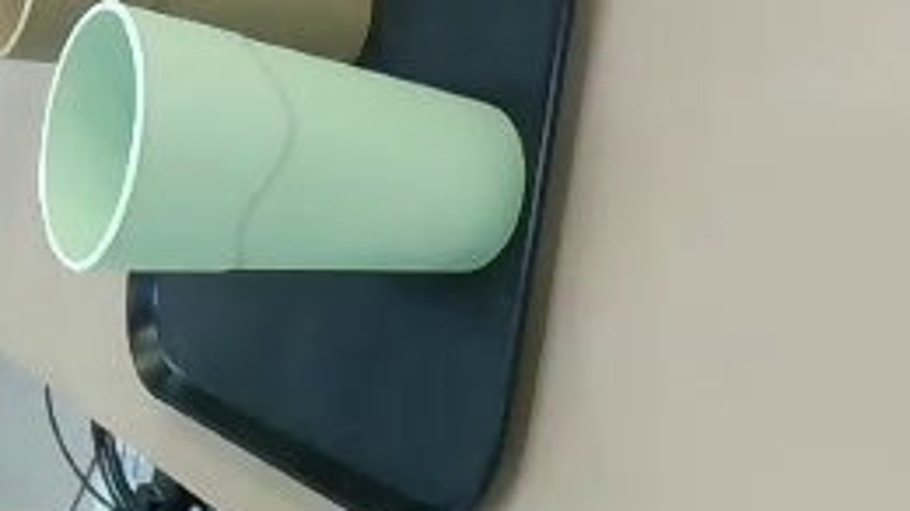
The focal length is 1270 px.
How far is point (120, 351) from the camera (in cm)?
76.4
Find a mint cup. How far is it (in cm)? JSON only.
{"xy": [204, 148], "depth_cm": 37.7}
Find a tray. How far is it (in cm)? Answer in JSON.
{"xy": [369, 383], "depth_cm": 54.5}
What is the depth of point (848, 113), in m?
0.350
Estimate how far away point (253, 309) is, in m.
0.629
